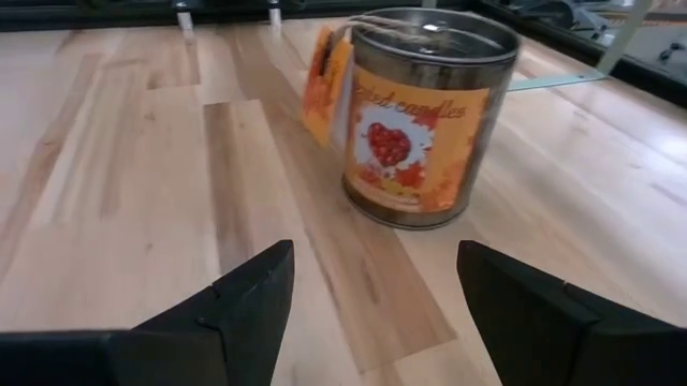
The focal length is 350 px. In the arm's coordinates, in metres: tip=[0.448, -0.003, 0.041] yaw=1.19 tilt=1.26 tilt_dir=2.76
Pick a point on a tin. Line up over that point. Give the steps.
Tin: at (423, 118)
Spot straight below the gripper: (376, 333)
Gap right in the picture ≈ 0.019 m
Gap up in the picture ≈ 0.057 m
Picture right, in the arm's axes = (cos(yaw), sin(yaw)) = (cos(1.19), sin(1.19)) = (0.372, 0.928)
Picture up, in the arm's axes = (-sin(yaw), cos(yaw)) = (-0.928, 0.372)
Move = gap right * picture right + gap up * picture up = 0.019 * (0.372, 0.928) + 0.057 * (-0.928, 0.372) = (-0.046, 0.039) m
Goal = tip + move = (0.448, -0.003) + (-0.046, 0.039) = (0.402, 0.036) m
Length of the move = sqrt((-0.046)^2 + 0.039^2) = 0.060 m
Lined up already (within 0.02 m)? 0.060 >= 0.02, so no
